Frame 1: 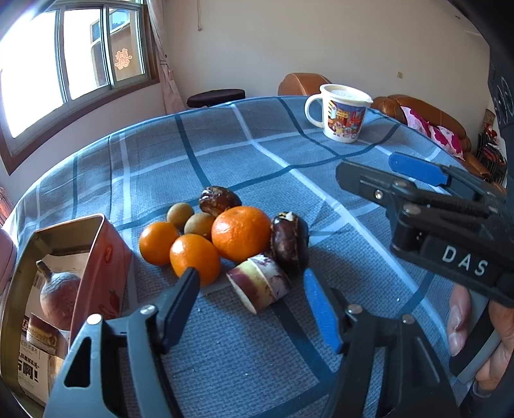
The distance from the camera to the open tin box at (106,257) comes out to 4.8 inches.
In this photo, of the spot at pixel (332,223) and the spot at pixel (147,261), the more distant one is the spot at pixel (332,223).
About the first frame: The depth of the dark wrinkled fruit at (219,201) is 6.4 inches.
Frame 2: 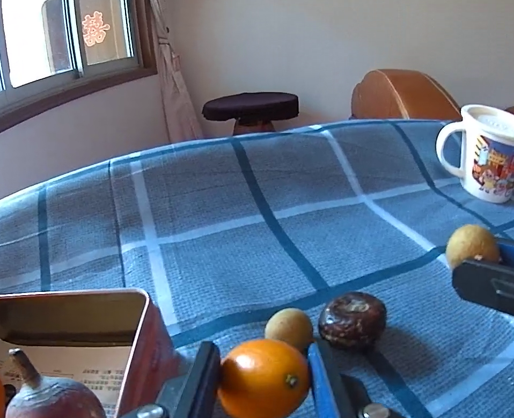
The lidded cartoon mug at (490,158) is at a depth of 11.6 inches.
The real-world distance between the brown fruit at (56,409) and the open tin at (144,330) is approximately 2.2 inches.
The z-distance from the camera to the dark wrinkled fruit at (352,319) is 6.3 inches.
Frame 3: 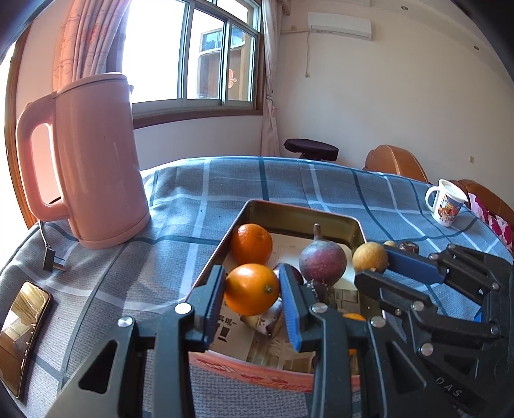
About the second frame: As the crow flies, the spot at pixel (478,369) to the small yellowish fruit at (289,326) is 4.6 inches.
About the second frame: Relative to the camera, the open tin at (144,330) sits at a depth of 5.4 inches.
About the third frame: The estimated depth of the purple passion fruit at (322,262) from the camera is 6.8 inches.
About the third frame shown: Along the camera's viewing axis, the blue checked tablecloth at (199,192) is 13.0 inches out.
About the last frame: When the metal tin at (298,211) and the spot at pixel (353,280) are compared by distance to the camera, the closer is the spot at pixel (353,280).
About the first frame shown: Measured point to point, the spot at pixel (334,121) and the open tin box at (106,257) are 14.9 inches apart.
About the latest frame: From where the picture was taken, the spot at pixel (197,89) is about 52.0 inches away.
